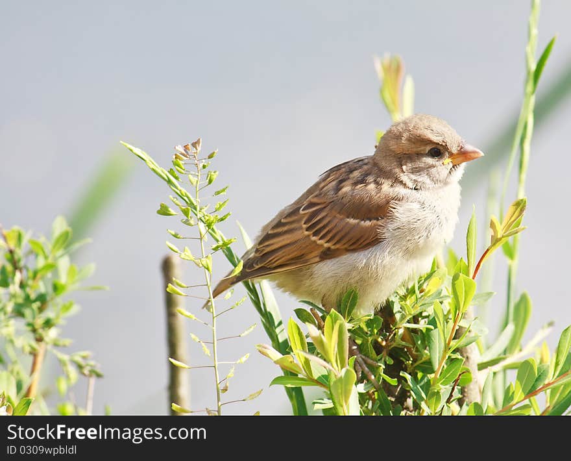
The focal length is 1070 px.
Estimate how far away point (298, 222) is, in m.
0.548
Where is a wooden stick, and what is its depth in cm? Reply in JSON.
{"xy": [175, 337], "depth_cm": 41.3}
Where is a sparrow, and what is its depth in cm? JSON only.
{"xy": [366, 219], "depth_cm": 53.8}
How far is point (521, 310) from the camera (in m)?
0.407
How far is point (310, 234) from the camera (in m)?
0.541
